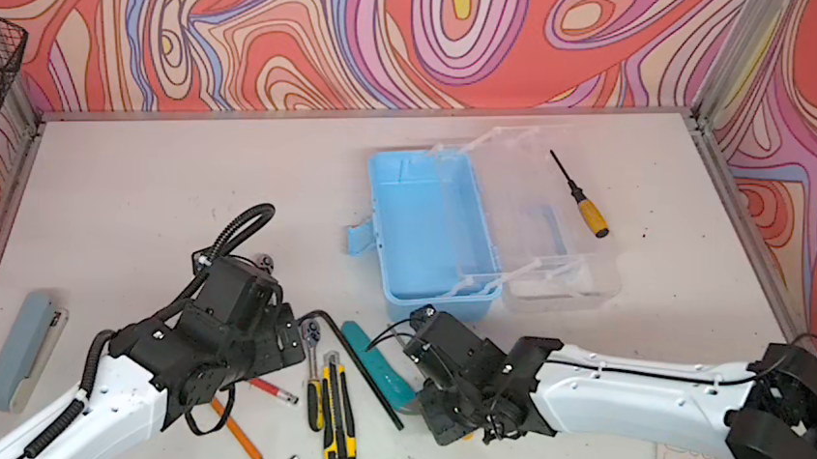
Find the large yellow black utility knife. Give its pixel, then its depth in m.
(339, 449), 0.854 m
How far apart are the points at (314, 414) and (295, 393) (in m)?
0.040
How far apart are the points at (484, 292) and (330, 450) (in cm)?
28.2
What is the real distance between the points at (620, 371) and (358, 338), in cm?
44.3
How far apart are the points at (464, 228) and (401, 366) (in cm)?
24.1
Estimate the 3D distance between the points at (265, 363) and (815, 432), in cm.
48.3
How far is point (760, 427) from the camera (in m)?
0.459
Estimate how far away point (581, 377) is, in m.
0.591
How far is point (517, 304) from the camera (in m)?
0.997
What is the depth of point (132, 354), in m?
0.581
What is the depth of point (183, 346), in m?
0.589
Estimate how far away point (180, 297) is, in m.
0.669
